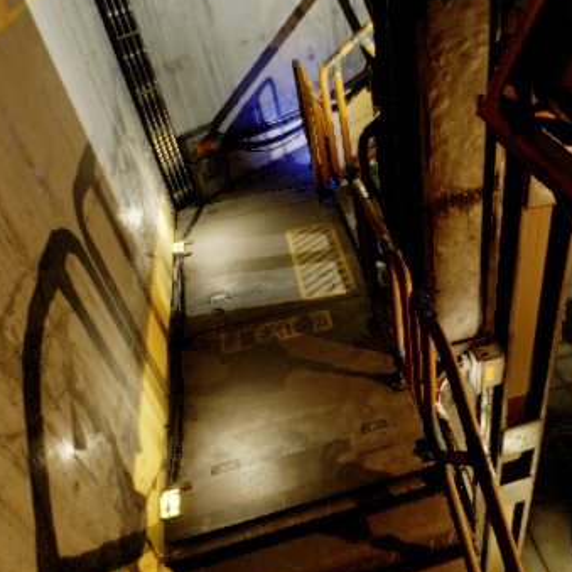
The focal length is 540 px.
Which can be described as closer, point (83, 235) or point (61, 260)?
point (61, 260)

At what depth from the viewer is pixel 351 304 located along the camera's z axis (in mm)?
5076

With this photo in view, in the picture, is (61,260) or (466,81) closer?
(466,81)

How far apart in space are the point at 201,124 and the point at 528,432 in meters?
5.20

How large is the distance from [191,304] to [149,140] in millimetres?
2185

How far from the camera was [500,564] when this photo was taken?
724cm

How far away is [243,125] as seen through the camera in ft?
24.0

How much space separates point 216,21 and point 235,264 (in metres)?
2.90

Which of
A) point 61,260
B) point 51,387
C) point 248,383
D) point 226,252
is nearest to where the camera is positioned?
point 51,387

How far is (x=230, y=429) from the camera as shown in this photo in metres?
4.23

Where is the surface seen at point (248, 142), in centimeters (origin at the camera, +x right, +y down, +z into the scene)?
(-42, -188, 736)

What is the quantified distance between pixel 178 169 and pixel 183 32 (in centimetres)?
150

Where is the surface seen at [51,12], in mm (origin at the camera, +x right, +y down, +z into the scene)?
(-1609, -1941, 4269)

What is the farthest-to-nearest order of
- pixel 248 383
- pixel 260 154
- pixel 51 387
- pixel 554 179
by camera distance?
pixel 260 154, pixel 248 383, pixel 51 387, pixel 554 179

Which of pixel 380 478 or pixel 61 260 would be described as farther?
pixel 380 478

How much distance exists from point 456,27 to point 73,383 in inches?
109

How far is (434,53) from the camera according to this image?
2.89 metres

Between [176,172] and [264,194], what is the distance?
106 cm

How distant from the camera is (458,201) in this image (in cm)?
347

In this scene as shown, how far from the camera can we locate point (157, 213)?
6.08m

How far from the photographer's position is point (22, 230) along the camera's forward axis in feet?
9.63

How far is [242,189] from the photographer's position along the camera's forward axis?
23.9 ft

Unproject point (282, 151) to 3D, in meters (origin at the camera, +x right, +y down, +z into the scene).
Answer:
(0.01, -1.93, 7.91)
